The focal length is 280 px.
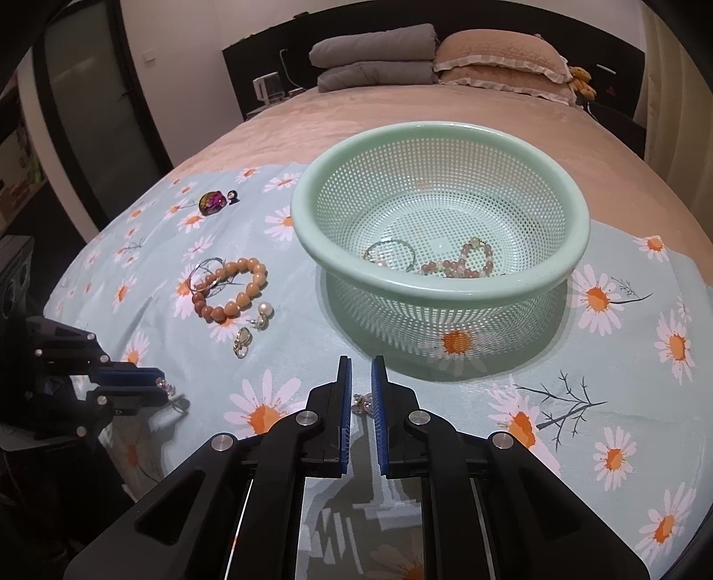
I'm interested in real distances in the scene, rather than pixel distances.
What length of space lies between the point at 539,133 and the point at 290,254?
564 millimetres

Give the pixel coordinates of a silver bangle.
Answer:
[390, 254]

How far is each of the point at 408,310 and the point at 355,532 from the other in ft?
0.444

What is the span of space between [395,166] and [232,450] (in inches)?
10.42

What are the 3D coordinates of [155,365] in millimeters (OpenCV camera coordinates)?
(-181, 62, 195)

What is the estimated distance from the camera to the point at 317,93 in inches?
44.29

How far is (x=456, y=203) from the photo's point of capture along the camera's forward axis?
10.10 inches

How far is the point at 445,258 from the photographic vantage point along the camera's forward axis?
0.218m

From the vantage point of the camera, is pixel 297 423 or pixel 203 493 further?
pixel 297 423

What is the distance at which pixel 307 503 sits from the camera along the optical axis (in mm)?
120

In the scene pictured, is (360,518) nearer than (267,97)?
Yes

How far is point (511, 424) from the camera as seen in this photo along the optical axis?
12.3 centimetres

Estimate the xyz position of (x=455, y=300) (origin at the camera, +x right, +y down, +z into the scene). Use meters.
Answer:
(0.042, 0.002, 0.111)

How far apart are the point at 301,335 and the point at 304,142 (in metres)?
0.434

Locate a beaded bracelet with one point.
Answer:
(463, 263)

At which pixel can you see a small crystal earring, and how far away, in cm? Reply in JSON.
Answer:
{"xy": [363, 404], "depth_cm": 15.1}

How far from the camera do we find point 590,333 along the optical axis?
0.478 ft

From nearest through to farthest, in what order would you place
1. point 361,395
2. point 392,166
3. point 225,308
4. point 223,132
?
1. point 361,395
2. point 225,308
3. point 392,166
4. point 223,132

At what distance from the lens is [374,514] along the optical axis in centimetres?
11.0

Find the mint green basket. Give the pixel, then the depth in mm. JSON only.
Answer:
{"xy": [441, 290], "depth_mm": 112}

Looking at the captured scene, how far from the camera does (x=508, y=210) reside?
223 mm
